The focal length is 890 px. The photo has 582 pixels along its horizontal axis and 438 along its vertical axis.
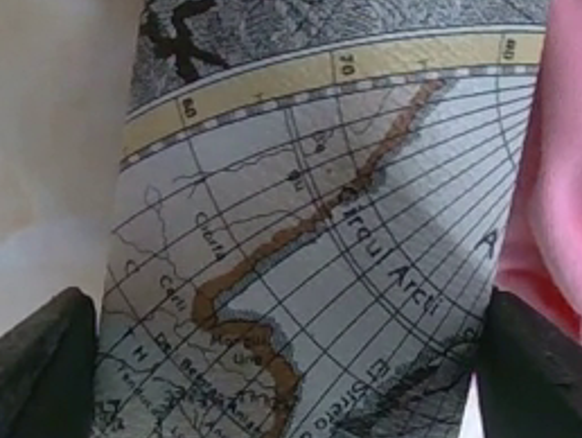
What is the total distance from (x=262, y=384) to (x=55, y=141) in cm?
6.1

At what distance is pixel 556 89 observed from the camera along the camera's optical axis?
0.145 m

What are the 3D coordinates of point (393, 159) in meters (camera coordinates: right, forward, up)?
(0.015, 0.125, 0.009)

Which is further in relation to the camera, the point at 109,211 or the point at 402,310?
the point at 109,211

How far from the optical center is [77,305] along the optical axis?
13.1 cm

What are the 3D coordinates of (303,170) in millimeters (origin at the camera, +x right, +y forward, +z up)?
(2, 126, 7)

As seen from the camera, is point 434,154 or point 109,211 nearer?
point 434,154

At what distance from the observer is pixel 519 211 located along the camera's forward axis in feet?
0.522

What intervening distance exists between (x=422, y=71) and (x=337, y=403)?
51 mm

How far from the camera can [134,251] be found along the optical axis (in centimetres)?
13.3

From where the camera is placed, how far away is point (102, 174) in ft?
0.534

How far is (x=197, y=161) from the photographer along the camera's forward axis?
0.128 metres

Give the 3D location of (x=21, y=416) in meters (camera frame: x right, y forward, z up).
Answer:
(-0.029, 0.097, -0.021)

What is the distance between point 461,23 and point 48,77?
0.076 meters

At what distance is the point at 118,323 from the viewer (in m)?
0.126

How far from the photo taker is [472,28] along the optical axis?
0.406 ft

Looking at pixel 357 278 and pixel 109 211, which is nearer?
pixel 357 278

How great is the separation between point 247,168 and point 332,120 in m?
0.014

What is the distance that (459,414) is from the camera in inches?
5.42

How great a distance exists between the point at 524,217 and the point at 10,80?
95 millimetres
